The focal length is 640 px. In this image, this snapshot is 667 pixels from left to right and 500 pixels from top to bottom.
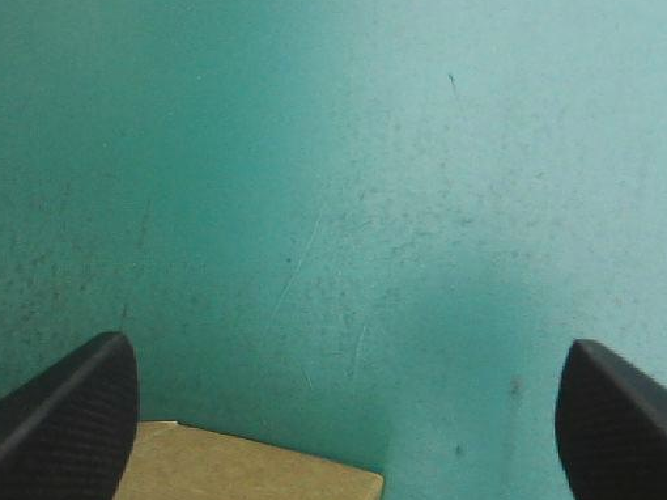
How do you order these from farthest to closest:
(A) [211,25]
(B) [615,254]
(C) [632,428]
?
(A) [211,25]
(B) [615,254]
(C) [632,428]

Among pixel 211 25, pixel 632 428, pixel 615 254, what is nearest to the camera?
pixel 632 428

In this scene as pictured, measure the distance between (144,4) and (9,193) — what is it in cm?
12.6

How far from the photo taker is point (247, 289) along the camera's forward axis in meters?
0.32

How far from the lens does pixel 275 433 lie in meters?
0.32

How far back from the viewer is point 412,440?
0.988 ft

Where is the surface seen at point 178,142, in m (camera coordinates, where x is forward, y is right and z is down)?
(0.335, -0.081, -0.056)

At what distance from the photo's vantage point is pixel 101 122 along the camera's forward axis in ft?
1.13

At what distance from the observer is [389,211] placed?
1.013 feet

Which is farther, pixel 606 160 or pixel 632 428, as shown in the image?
pixel 606 160

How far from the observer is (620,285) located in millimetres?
285

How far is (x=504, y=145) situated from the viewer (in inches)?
11.75

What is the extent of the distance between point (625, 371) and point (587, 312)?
7.56 inches

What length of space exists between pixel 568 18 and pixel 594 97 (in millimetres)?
39

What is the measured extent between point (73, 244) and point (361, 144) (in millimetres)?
161

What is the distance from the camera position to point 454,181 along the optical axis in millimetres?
303

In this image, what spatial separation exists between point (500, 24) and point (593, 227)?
104mm

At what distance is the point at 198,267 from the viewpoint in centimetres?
32.9

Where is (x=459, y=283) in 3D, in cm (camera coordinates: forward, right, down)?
(30.0, 5.8, 1.5)

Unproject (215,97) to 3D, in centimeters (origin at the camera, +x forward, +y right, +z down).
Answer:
(33.1, -6.1, -7.9)

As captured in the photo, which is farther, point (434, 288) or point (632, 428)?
point (434, 288)

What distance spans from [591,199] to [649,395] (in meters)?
0.21
